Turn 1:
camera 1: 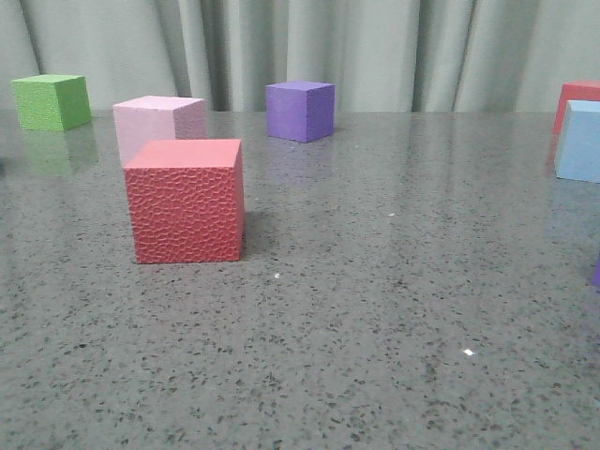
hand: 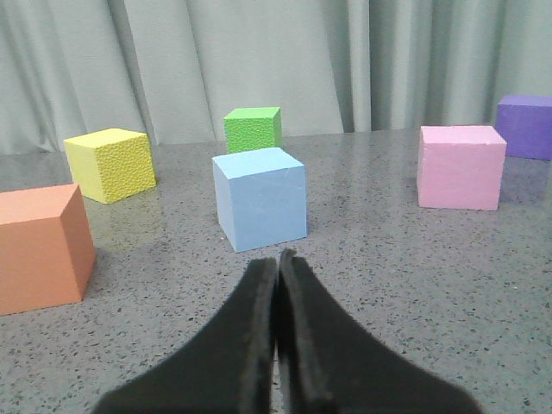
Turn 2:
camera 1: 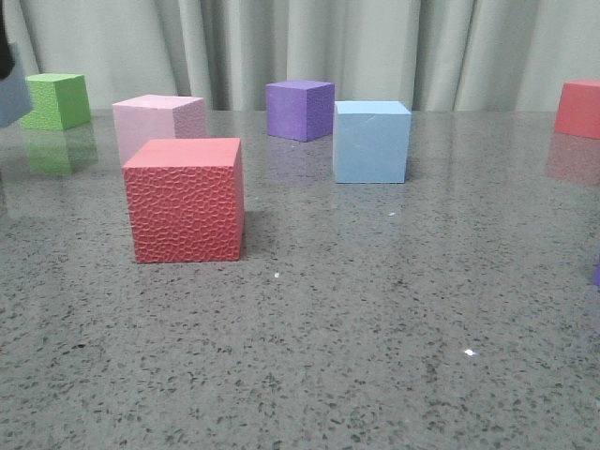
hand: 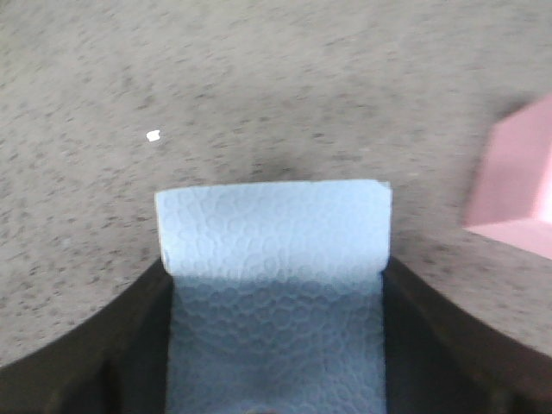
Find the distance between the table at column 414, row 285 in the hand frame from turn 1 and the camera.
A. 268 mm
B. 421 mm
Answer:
A
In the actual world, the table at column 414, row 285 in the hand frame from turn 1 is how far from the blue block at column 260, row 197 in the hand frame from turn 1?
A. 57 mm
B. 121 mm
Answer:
B
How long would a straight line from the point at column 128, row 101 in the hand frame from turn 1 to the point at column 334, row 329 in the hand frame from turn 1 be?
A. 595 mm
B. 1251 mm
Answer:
A
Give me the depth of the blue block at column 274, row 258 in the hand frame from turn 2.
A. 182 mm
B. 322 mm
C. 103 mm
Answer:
C
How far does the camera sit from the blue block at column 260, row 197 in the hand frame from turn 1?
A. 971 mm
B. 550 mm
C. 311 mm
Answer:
C
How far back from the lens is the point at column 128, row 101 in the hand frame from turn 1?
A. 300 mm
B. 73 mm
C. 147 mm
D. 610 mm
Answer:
D
